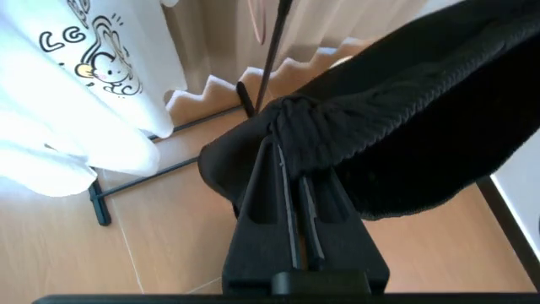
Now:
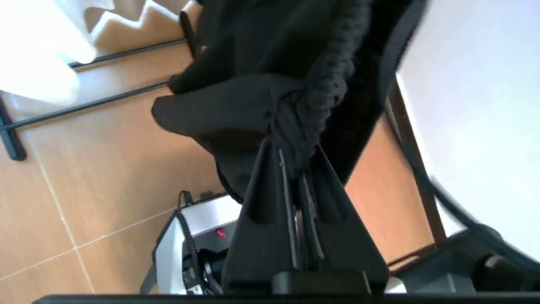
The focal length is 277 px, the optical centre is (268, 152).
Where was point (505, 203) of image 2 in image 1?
out of view
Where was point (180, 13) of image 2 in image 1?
[237, 84]
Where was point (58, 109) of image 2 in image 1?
[137, 178]
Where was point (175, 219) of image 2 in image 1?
hidden
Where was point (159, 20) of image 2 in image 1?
[219, 91]
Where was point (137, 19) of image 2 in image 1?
[201, 93]
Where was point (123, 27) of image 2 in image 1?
[190, 101]
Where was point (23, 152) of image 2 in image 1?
[108, 218]
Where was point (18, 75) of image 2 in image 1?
[120, 158]
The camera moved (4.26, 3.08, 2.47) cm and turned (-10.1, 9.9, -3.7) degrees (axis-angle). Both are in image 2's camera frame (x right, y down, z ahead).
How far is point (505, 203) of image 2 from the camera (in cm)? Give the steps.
Same point in image 1: out of view, so can't triangulate
Depth by eye ≈ 113.7 cm
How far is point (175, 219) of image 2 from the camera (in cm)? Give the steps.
Same point in image 1: hidden, so can't triangulate
Depth by eye ≈ 91.1 cm
